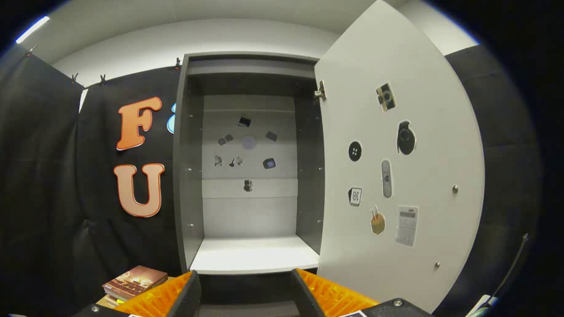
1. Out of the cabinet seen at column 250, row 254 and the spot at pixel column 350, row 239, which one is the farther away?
The cabinet seen at column 250, row 254.
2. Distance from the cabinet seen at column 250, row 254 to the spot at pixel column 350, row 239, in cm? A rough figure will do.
29 cm.
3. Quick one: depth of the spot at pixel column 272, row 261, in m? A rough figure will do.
0.44 m.
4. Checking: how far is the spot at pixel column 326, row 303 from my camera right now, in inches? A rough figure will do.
3 in.
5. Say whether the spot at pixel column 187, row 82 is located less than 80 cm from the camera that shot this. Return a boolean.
True
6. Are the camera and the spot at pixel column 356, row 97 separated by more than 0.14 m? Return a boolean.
True
